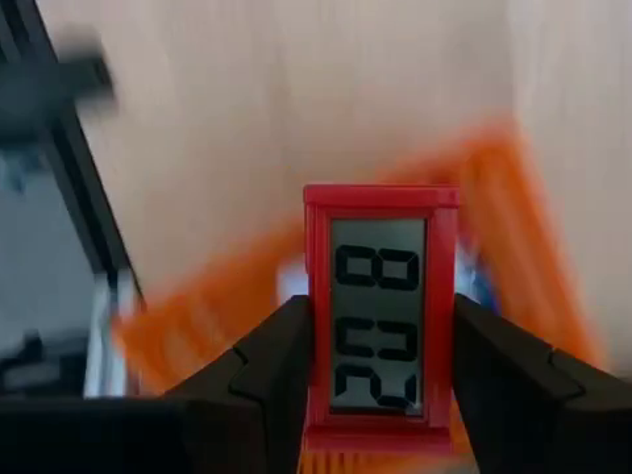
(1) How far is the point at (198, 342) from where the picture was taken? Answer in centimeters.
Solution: 21.5 cm
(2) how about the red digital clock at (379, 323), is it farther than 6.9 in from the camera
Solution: no
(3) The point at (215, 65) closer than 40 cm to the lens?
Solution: yes
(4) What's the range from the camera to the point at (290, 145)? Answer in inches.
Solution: 7.6 in
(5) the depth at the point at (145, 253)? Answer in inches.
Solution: 8.3 in
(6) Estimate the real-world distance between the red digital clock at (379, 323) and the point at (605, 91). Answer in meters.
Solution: 0.168 m
